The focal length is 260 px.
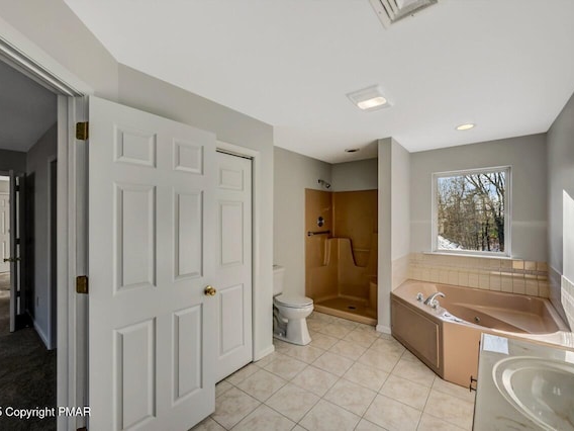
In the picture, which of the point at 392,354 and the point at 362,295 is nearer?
the point at 392,354

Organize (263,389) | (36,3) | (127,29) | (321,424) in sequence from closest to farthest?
(36,3) < (127,29) < (321,424) < (263,389)

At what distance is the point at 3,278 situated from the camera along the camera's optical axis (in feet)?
18.9

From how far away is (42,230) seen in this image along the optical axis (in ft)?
9.71

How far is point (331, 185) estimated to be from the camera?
15.1 ft

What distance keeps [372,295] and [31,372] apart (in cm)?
380

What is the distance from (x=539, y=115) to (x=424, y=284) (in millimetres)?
2151

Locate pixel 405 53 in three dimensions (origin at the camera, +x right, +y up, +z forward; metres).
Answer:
(0.67, 0.91, 1.48)

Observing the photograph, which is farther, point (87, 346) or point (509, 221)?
point (509, 221)

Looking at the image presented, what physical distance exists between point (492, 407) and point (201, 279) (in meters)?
1.58

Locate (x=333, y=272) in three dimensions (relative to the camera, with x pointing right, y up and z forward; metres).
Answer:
(0.79, -0.96, 4.43)

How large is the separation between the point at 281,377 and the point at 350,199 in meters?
2.91

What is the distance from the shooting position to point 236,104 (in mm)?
2206

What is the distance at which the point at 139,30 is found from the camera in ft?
4.34

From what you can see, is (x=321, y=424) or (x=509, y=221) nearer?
(x=321, y=424)

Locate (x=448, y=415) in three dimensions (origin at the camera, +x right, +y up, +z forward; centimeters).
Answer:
(114, -141, 186)

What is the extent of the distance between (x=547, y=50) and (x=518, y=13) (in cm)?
47

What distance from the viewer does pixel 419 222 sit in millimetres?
3663

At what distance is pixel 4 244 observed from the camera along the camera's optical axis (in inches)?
243

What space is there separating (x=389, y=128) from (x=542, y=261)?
2.27 metres

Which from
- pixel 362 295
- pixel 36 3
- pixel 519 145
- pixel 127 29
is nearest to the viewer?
pixel 36 3

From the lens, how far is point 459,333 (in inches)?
87.4

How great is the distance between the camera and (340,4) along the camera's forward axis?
1.14 meters
